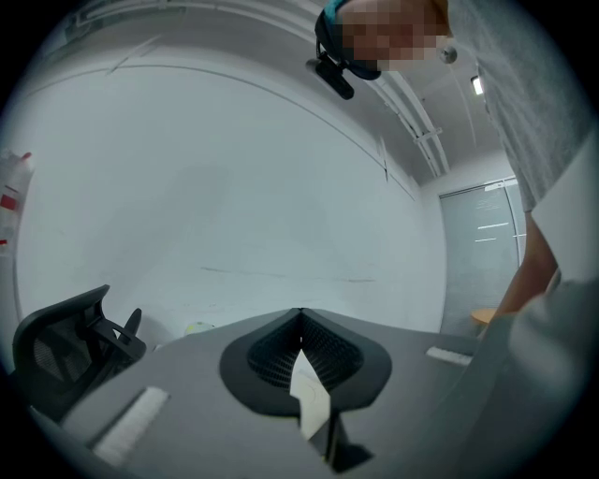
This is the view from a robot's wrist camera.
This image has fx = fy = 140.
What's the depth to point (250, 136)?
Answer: It's 541 mm away.
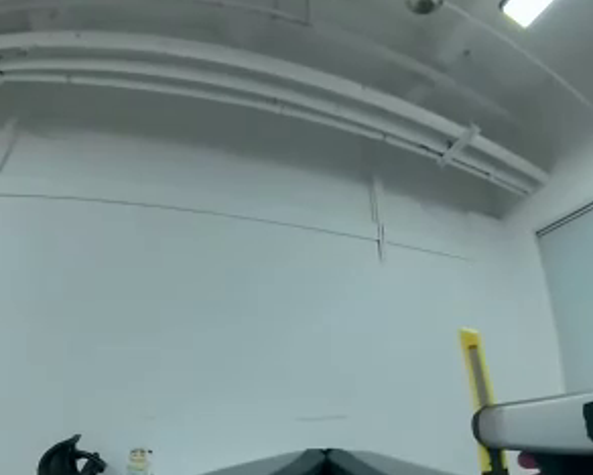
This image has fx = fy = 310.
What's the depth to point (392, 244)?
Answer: It's 1994 mm away.
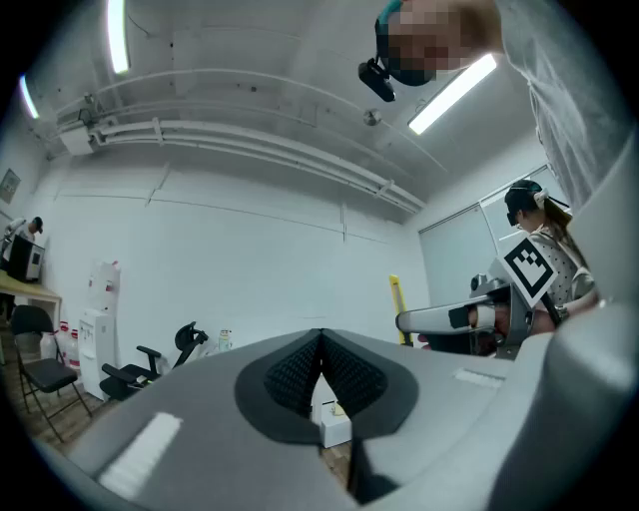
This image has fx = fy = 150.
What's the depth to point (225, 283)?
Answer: It's 1281 mm away.
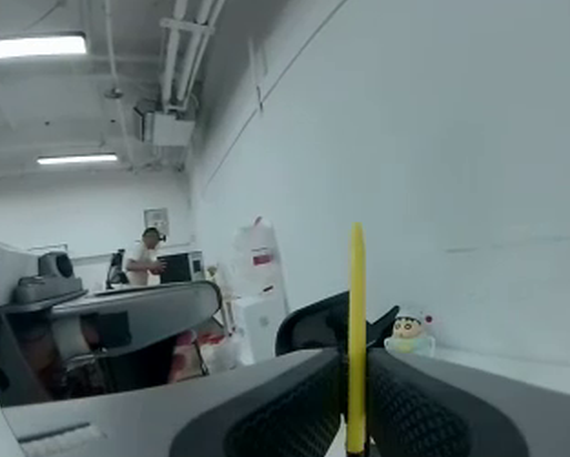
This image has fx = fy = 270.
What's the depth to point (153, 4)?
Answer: It's 2325 mm away.
